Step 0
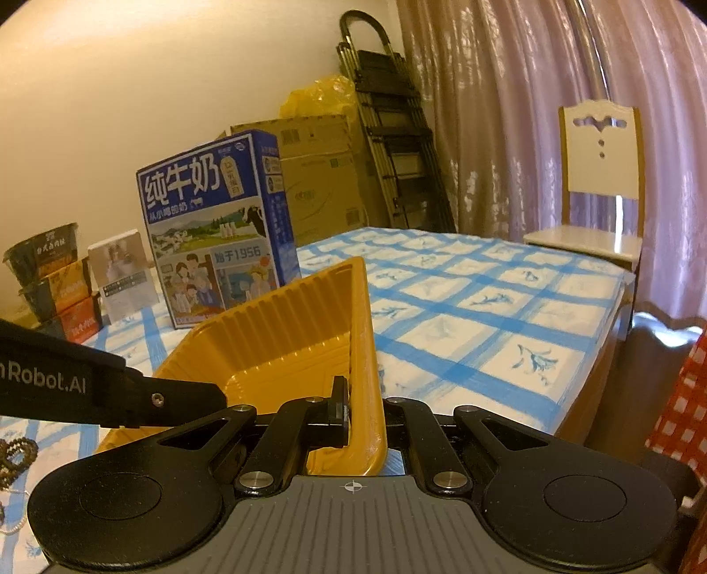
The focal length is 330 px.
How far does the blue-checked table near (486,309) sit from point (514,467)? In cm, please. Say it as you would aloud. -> Thirty-seven centimetres
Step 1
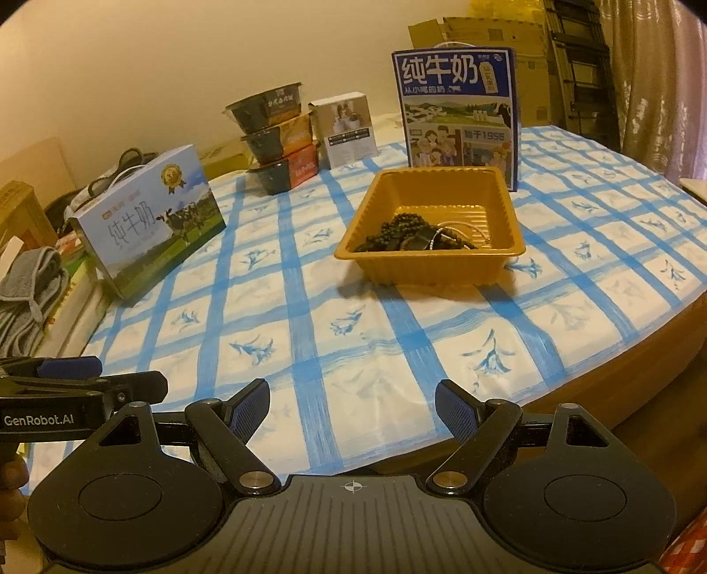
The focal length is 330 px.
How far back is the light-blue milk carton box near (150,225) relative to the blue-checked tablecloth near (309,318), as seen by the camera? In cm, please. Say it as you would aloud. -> Twelve centimetres
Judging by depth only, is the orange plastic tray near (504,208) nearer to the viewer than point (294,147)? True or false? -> True
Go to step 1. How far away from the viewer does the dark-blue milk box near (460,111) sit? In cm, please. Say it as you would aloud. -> Forty-nine centimetres
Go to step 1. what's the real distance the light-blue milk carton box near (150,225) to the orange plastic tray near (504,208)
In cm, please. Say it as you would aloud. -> Fifty-seven centimetres
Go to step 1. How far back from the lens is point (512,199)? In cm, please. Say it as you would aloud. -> Fifty-two centimetres
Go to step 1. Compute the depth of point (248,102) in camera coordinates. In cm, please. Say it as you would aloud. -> Fifty-nine centimetres
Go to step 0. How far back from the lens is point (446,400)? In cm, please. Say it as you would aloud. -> Twenty-six centimetres
